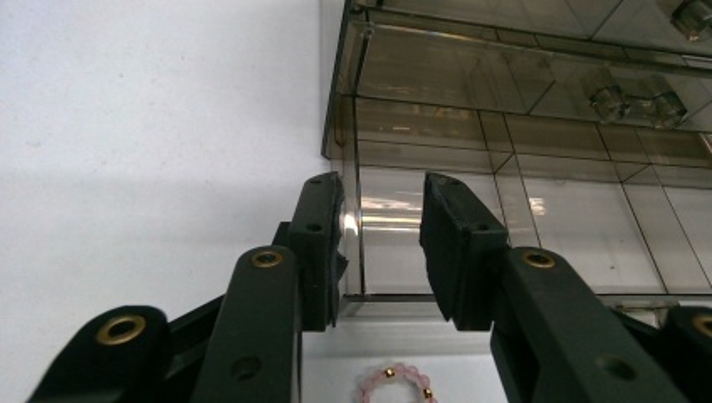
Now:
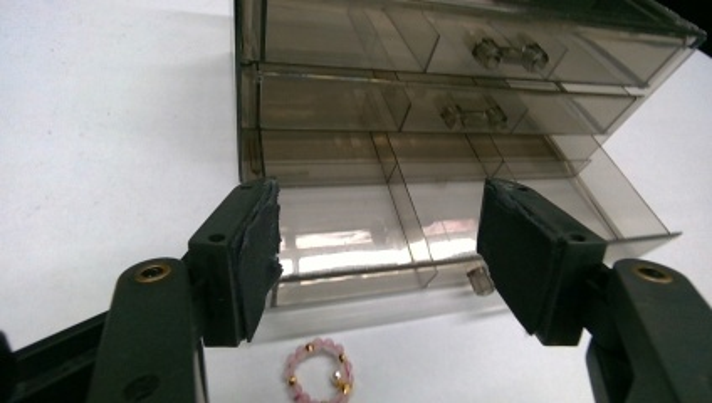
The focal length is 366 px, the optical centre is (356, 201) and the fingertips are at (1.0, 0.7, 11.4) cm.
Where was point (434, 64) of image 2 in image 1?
[603, 29]
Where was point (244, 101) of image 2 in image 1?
[344, 59]
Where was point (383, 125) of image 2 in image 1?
[509, 104]
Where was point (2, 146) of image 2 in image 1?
[74, 88]
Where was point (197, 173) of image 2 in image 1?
[273, 138]
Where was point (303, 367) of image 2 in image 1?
[379, 394]
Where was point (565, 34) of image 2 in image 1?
out of view
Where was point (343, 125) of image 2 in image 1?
[456, 98]
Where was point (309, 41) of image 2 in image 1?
out of view
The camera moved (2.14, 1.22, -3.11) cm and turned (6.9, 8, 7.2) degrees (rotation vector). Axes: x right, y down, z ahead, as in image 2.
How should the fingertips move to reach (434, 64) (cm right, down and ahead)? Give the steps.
In image 1: (603, 29)
Lens distortion: small
Without the rotation = (603, 29) rotated by (-6.9, -8, -7.2) degrees = (508, 68)
Shift in x = 508 - 434 = 74 px
Pixels from centre = 508 - 356 = 152 px
Depth = (focal length * move right - pixels from centre * move ahead) / shift = (366 * 2.14 - 152 * (-3.11)) / 74 = (783.24 - (-472.72)) / 74 = 1255.96 / 74 = 17.0 cm
Right of the camera = (x - centre x) * depth / focal length = (434 - 356) * 17.0 / 366 = 3.6 cm
Down from the camera = (y - centre y) * depth / focal length = (64 - 201) * 17.0 / 366 = -6.4 cm
Offset = (right, down, depth) - fingertips = (3.6, -6.4, 17.0) - (1.0, 0.7, 11.4) = (2.6, -7.1, 5.6) cm
Between the fingers? no
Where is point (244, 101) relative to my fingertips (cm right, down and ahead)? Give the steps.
In image 1: (344, 59)
Lens distortion: small
Without the rotation = (344, 59) rotated by (-6.9, -8, -7.2) degrees = (279, 111)
Shift in x = 279 - 244 = 35 px
Pixels from centre = 279 - 356 = -77 px
Depth = (focal length * move right - pixels from centre * move ahead) / shift = (366 * 2.14 - (-77) * (-3.11)) / 35 = (783.24 - 239.47) / 35 = 543.77 / 35 = 15.5 cm
Right of the camera = (x - centre x) * depth / focal length = (244 - 356) * 15.5 / 366 = -4.7 cm
Down from the camera = (y - centre y) * depth / focal length = (101 - 201) * 15.5 / 366 = -4.2 cm
Offset = (right, down, depth) - fingertips = (-4.7, -4.2, 15.5) - (1.0, 0.7, 11.4) = (-5.7, -4.9, 4.1) cm
Between the fingers? no
